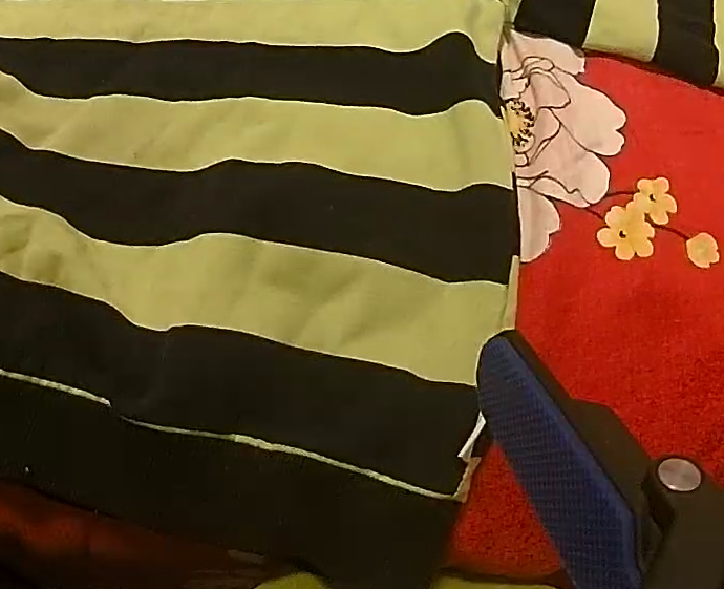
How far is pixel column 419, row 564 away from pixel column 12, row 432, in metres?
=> 0.168 metres.
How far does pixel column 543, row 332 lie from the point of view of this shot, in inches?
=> 10.4 inches.
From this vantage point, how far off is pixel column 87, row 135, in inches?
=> 11.5 inches.
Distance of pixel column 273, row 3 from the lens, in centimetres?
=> 33.2 centimetres.
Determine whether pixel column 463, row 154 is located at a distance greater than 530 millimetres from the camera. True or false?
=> False.
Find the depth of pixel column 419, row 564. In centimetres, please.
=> 23.2 centimetres.
